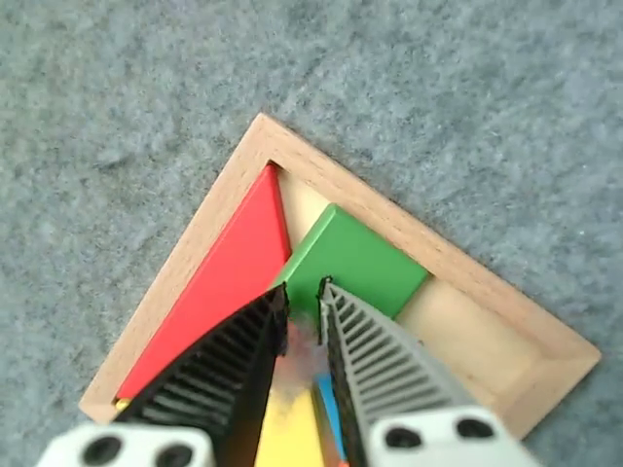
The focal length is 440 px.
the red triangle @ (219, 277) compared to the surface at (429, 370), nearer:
The surface at (429, 370)
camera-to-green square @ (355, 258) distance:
12.8 centimeters
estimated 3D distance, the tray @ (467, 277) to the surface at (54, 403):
15.5 centimeters
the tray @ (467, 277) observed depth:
12.6 centimeters
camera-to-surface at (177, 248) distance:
13.6 centimeters
